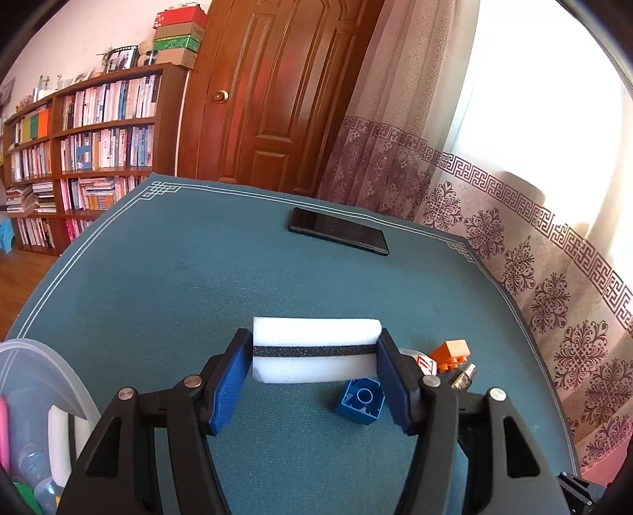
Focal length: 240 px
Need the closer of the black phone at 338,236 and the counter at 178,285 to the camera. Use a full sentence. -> Of the two, the black phone at 338,236 and the counter at 178,285, the one nearest the camera is the counter.
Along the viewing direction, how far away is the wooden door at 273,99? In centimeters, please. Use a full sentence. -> From where the picture was taken, the wooden door at 273,99 is about 94.6 cm away.
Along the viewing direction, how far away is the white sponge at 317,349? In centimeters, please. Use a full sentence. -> From where the picture was taken, the white sponge at 317,349 is about 9.9 cm away.
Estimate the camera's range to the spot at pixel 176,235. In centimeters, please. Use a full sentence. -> From the lens, the spot at pixel 176,235 is about 29.0 cm away.
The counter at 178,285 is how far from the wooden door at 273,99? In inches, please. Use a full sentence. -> Between the wooden door at 273,99 and the counter at 178,285, the distance is 43.5 in.
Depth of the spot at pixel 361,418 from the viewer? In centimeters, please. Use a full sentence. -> Along the camera's viewing axis, the spot at pixel 361,418 is 15.4 cm out.
